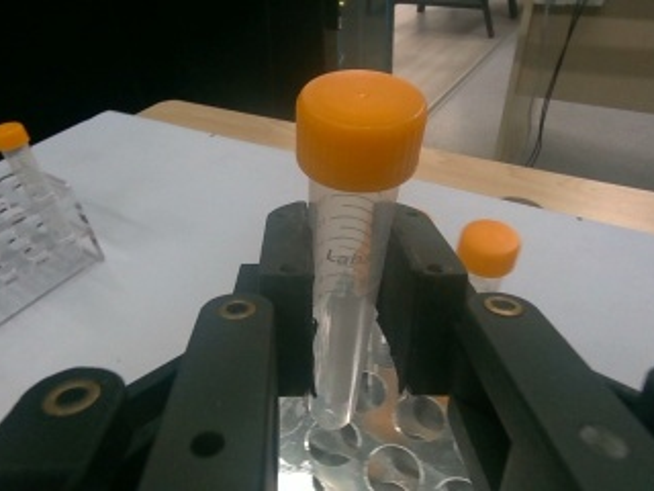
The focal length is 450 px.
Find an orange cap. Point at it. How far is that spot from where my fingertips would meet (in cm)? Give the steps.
Where the fingertips would meet: at (347, 271), depth ~ 11.2 cm
Orange cap: at (489, 246), depth ~ 15.6 cm
Ahead = object depth - fingertip depth = 15.6 - 11.2 = 4.4 cm
Right of the fingertips ~ 5.3 cm
Down from the fingertips ~ -0.6 cm
Distance = sqrt(ahead**2 + right**2 + down**2) = sqrt(4.4**2 + 5.3**2 + (-0.6)**2) = 6.9 cm
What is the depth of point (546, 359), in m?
0.06
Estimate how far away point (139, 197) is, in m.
0.44
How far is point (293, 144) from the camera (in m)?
0.55
